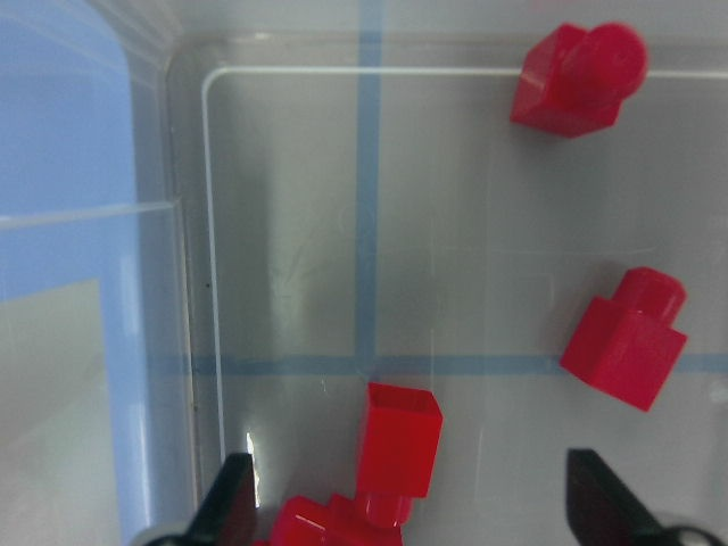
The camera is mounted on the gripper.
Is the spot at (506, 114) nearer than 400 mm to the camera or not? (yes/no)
Yes
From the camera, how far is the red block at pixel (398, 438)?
251 mm
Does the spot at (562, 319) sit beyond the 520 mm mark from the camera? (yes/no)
No
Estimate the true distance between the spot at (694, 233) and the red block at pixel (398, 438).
192 mm
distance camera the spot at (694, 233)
283 mm
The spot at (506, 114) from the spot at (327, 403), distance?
180 mm
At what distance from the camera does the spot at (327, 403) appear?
290 mm
